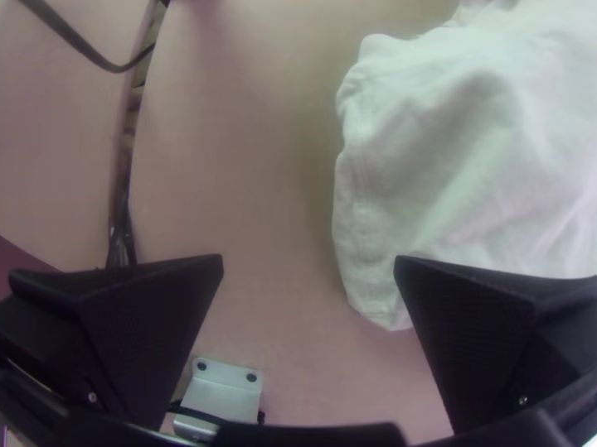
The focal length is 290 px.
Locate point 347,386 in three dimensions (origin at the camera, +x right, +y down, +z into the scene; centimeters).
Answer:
(3.7, 13.4, 20.2)

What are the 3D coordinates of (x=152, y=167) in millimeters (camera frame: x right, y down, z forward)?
(-96, -34, 167)

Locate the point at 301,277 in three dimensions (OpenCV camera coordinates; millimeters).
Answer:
(2, 35, 181)

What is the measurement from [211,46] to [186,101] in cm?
3.9

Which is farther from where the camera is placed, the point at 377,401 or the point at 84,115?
the point at 377,401

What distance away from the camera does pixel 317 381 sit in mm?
200

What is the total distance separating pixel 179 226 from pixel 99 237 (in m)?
0.08

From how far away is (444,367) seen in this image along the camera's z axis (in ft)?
0.24

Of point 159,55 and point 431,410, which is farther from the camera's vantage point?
point 431,410

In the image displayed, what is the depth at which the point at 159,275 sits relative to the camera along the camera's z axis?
0.07 meters

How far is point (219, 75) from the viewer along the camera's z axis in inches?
6.08

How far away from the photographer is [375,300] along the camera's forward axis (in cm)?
16.0

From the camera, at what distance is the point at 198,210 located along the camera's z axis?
6.79 inches

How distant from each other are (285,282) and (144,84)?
16.4 cm

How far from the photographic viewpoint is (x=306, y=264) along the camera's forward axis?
17.9cm

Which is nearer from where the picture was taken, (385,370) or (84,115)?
(84,115)

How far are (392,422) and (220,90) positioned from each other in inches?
12.40

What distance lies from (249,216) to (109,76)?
150 mm

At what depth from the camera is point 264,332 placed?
190 millimetres

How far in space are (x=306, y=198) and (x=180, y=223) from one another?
83 mm

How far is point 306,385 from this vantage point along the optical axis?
20.2cm
